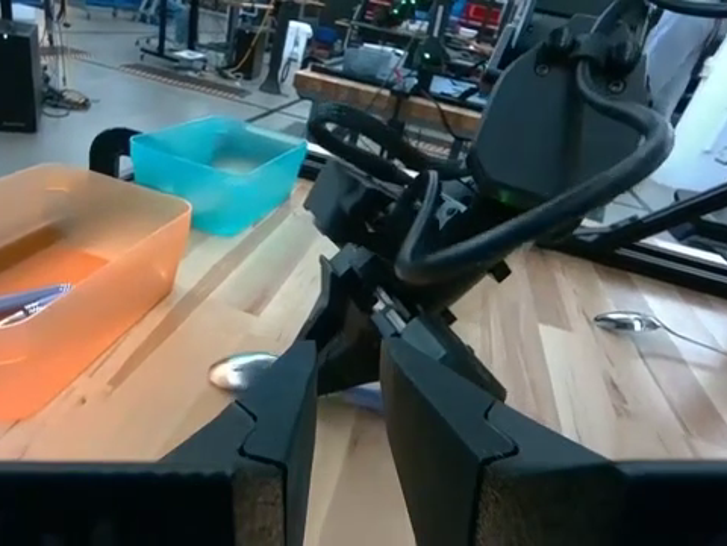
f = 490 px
The orange bin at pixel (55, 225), relative to the gripper: left side or right side? Left.
